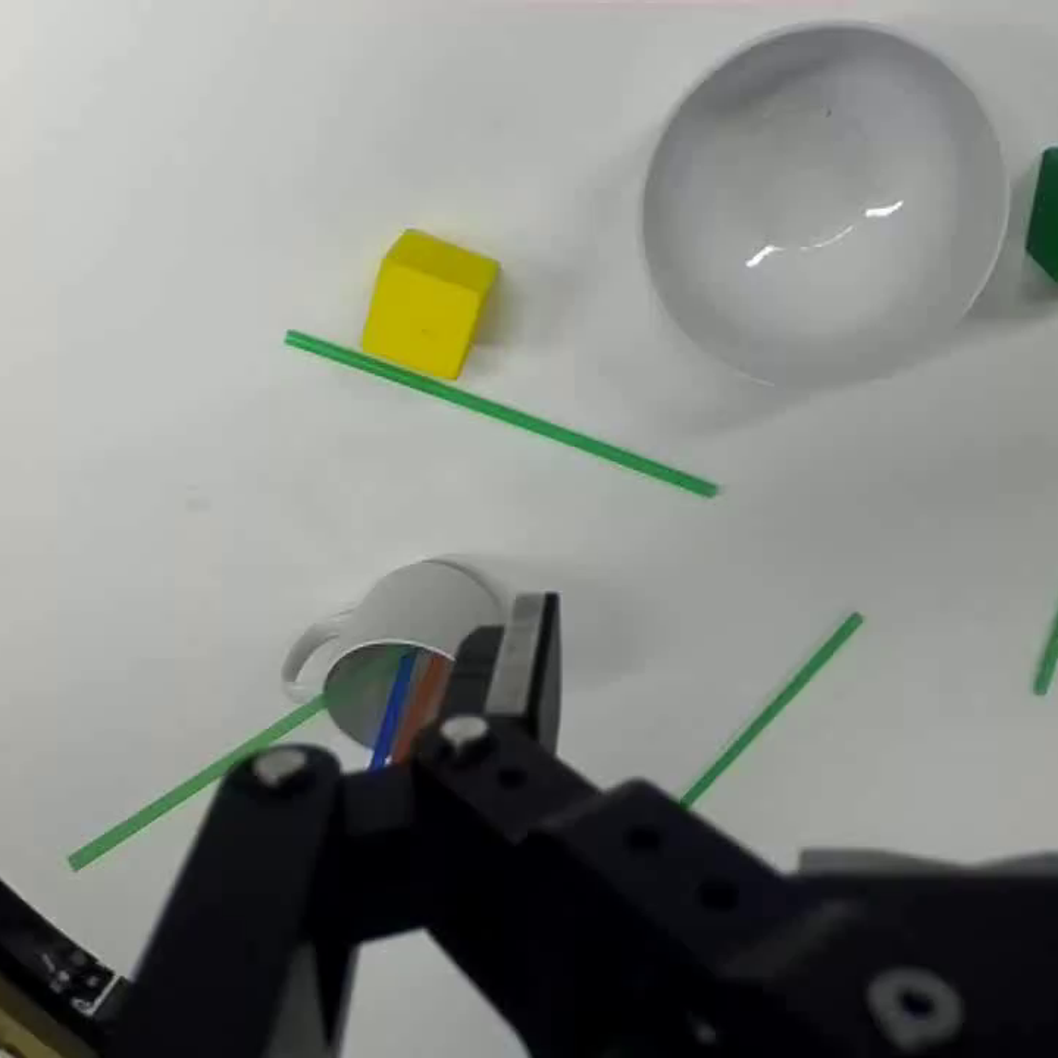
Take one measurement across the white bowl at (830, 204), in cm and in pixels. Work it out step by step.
True size ≈ 14.6 cm
Opposite edges: (678, 322), (968, 90)
Size in the image = √((968 − 678)² + (322 − 90)²) = 371 px
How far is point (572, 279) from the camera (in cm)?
53.4
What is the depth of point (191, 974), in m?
0.08
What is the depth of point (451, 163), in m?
0.51
